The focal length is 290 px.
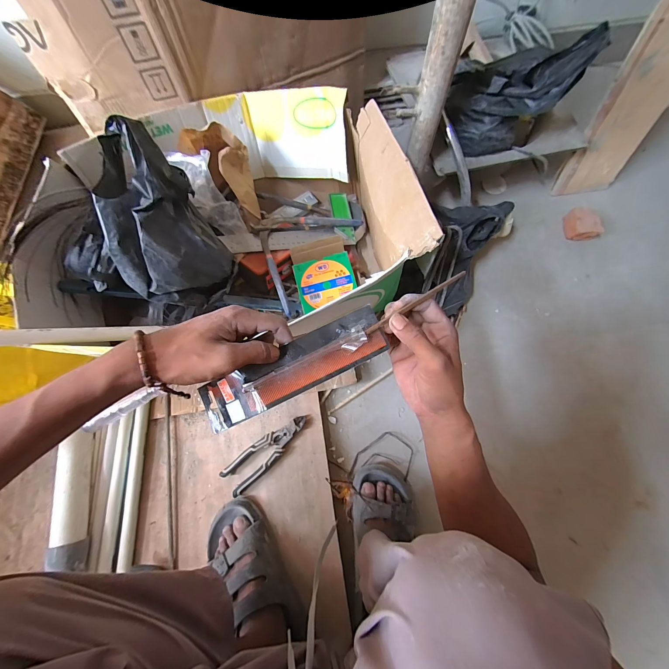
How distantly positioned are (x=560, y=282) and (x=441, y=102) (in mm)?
481

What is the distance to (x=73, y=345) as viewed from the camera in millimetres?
385

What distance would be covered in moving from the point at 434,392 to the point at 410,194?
30.8 cm

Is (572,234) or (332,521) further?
(572,234)

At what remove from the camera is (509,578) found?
15.1 centimetres

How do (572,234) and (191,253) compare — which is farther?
(572,234)

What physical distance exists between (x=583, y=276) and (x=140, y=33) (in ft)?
3.132

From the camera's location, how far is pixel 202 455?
57.6cm

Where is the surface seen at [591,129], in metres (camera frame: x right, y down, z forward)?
(0.549, -0.438, 0.614)

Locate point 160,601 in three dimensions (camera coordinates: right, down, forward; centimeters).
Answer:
(-18.9, 29.2, 31.4)

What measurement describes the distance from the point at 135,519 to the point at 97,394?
1.590 ft

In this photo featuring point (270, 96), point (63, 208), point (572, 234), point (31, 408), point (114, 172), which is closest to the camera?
point (31, 408)

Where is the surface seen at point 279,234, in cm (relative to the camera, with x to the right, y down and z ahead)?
(-11.0, -20.1, 57.9)

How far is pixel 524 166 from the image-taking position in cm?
70.8

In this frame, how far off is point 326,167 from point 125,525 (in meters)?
0.780

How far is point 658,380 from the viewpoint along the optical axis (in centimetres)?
62.4

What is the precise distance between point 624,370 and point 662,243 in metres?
0.329

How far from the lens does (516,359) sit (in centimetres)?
63.2

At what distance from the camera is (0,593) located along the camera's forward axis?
18.9 cm

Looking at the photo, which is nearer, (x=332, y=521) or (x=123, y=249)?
(x=123, y=249)

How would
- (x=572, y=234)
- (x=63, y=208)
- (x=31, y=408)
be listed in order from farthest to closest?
1. (x=572, y=234)
2. (x=63, y=208)
3. (x=31, y=408)

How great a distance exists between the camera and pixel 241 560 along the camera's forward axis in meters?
0.486

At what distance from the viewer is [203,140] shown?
0.527 m
